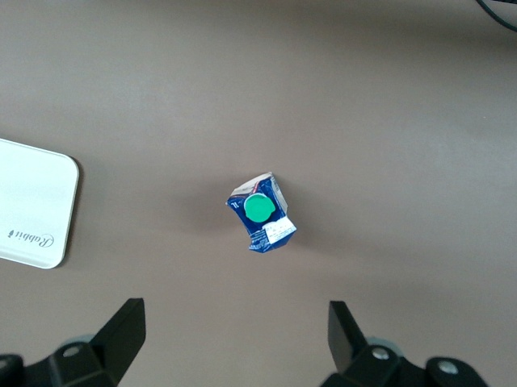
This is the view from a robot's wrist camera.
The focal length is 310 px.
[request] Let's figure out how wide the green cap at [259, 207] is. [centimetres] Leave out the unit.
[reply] 3.4
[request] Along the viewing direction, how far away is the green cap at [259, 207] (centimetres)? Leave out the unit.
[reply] 37.4
